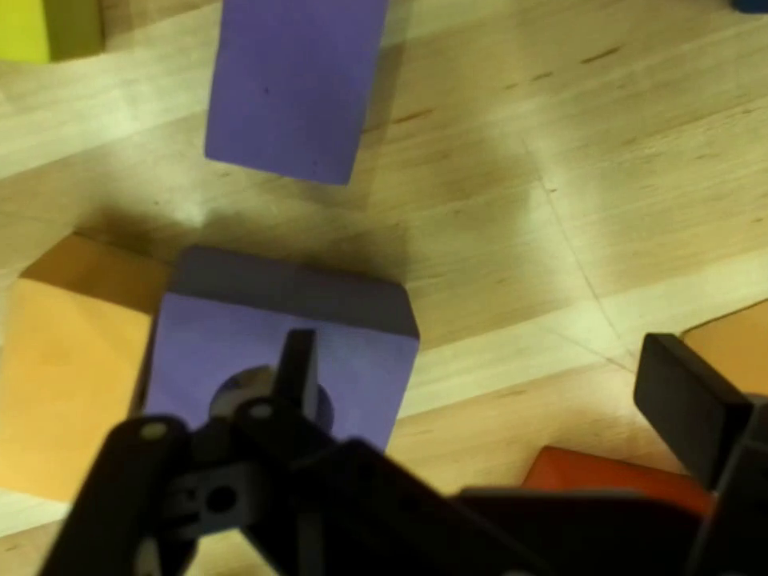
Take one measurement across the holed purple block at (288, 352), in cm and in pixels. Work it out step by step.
True size ≈ 7.7 cm
Edge pixels: (152, 328), (409, 375)
Apparent size = √((409 − 152)² + (375 − 328)²) = 261 px
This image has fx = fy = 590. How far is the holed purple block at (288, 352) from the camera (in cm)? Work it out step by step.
Distance = focal length × true size / apparent size = 590 × 7.7 / 261 = 17.4 cm
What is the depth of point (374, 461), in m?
0.092
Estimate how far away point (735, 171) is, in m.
0.197
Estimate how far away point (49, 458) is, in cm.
18.5
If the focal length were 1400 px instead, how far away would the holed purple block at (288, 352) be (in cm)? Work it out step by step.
Distance = focal length × true size / apparent size = 1400 × 7.7 / 261 = 41.3 cm
